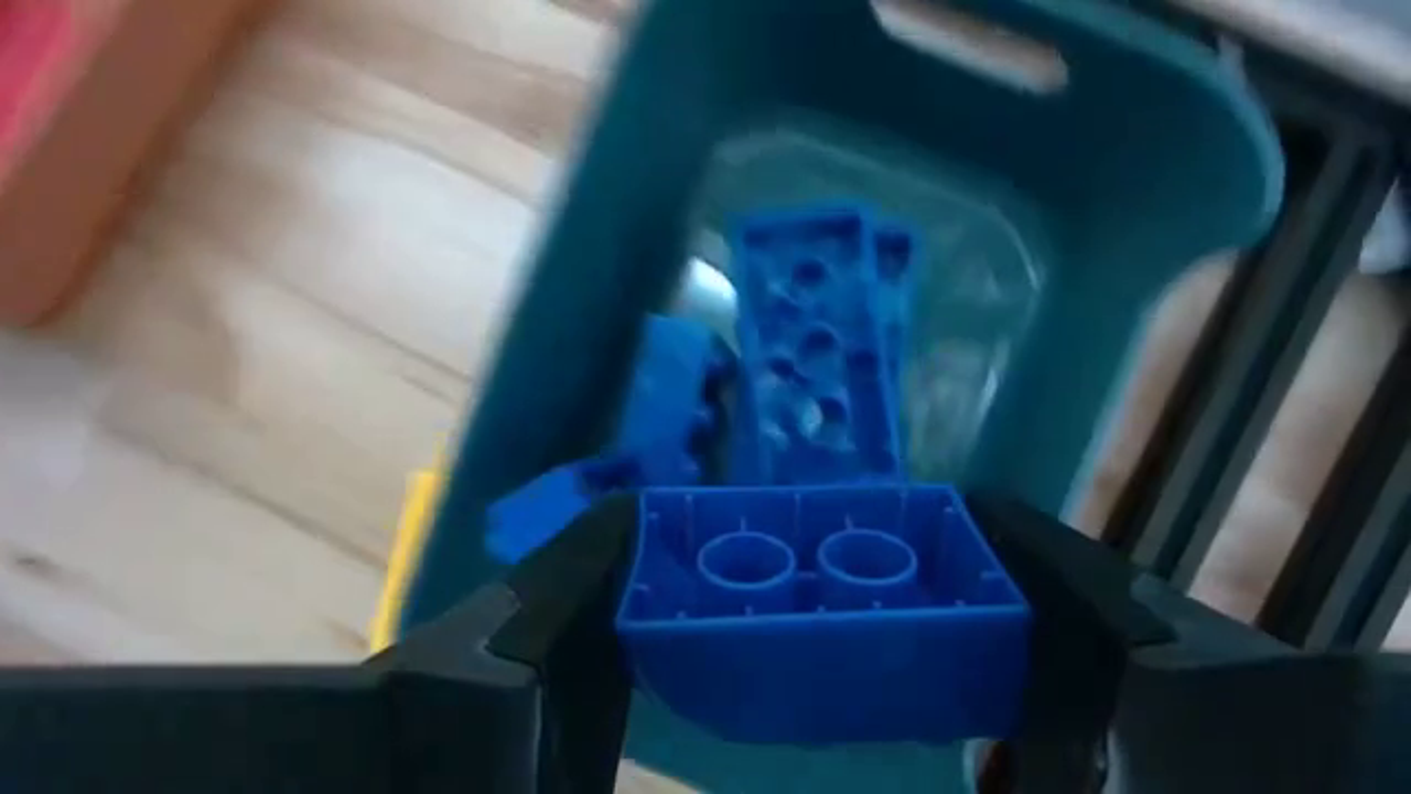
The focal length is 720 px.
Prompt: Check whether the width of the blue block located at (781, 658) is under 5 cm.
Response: yes

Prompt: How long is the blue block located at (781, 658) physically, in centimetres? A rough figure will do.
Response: 4

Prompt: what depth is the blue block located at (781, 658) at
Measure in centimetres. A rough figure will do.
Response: 7

